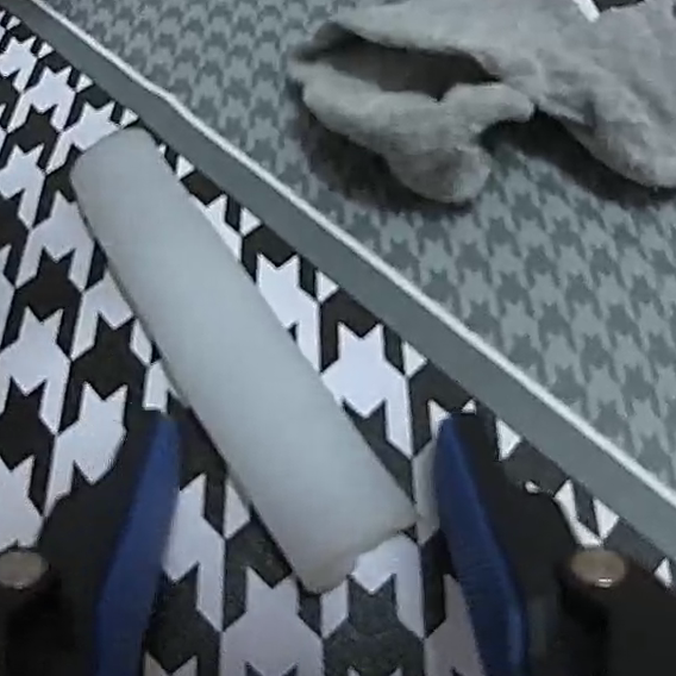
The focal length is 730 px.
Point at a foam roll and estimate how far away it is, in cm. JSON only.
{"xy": [313, 481], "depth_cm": 11.7}
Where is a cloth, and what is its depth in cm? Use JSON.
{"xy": [419, 77], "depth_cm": 17.9}
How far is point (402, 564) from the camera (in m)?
0.115
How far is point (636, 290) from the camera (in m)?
0.149
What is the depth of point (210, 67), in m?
0.200
